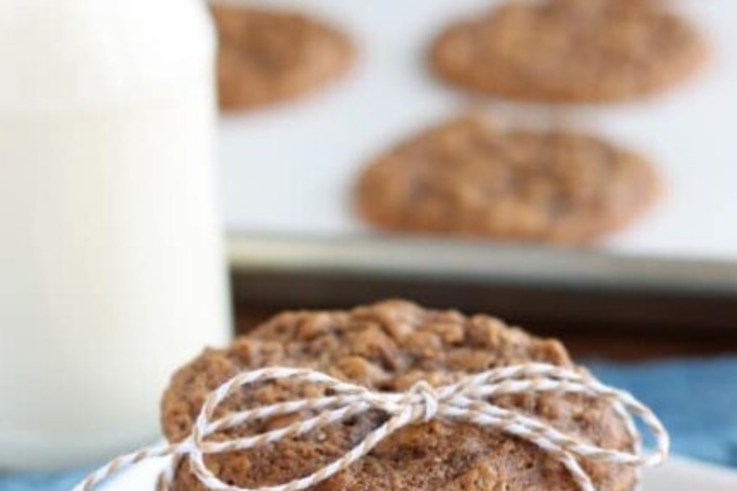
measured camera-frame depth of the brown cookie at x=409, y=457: 44.8 centimetres.
